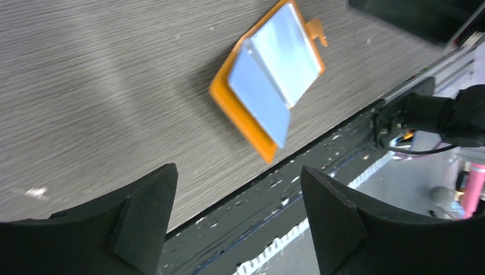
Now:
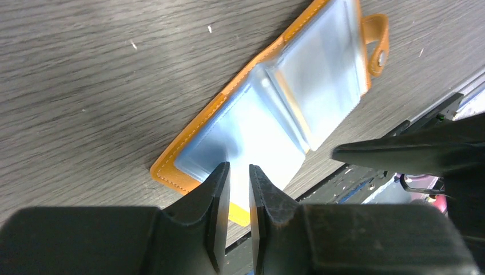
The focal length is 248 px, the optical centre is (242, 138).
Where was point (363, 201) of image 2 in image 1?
[363, 172]
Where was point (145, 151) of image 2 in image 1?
[185, 94]
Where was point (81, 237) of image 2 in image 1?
on the gripper
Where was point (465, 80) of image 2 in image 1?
[433, 66]
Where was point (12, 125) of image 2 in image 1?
[129, 73]
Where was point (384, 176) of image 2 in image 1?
[377, 149]
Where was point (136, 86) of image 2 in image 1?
[179, 57]
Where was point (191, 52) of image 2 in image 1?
[204, 40]
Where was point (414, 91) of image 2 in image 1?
[377, 72]
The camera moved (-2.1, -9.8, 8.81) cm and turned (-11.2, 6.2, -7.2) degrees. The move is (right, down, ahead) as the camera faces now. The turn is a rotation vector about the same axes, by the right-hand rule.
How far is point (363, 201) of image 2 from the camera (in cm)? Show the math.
In image 1: (363, 172)
Lens distortion: small
Without the rotation = (363, 172) rotated by (11.2, -6.2, 7.2) degrees = (328, 135)
Parallax in y = 135 - 201 = -66 px
Pixels from centre = 135 - 138 = -3 px
Depth = (focal length * move down - pixels from centre * move ahead) / parallax = (248 * (-9.8) - (-3) * 8.81) / (-66) = (-2430.4 - (-26.43)) / (-66) = -2403.97 / (-66) = 36.4 cm
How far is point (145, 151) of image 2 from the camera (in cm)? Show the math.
In image 1: (185, 94)
Lens distortion: small
Without the rotation = (185, 94) rotated by (11.2, -6.2, 7.2) degrees = (161, 30)
Parallax in y = 30 - 151 = -121 px
Pixels from centre = 30 - 138 = -108 px
Depth = (focal length * move down - pixels from centre * move ahead) / parallax = (248 * (-9.8) - (-108) * 8.81) / (-121) = (-2430.4 - (-951.48)) / (-121) = -1478.92 / (-121) = 12.2 cm
